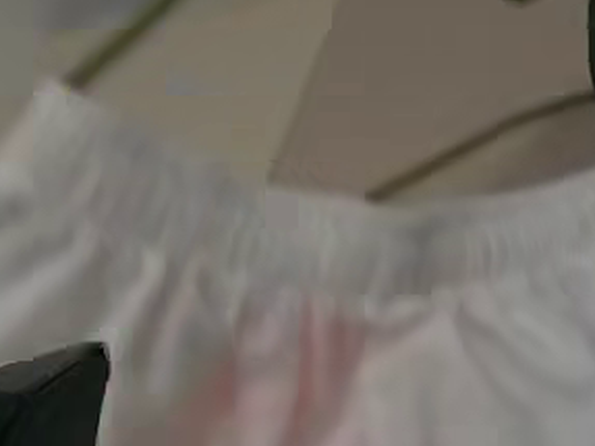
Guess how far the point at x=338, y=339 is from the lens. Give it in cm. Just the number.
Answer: 33.3
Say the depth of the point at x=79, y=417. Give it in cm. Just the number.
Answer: 9.2
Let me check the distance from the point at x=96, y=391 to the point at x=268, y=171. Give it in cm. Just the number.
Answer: 40.2
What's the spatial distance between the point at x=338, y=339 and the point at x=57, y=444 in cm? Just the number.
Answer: 25.6
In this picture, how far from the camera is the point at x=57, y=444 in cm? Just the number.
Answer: 8.2
